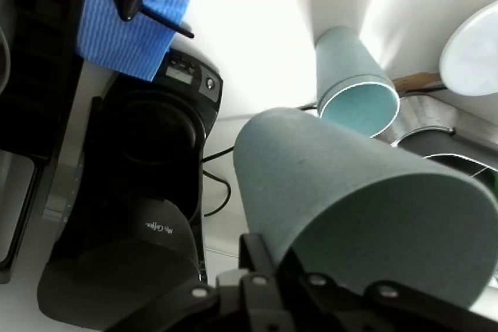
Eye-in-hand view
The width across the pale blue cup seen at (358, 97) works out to 0.082 metres.
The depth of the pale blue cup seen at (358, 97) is 0.524 metres.
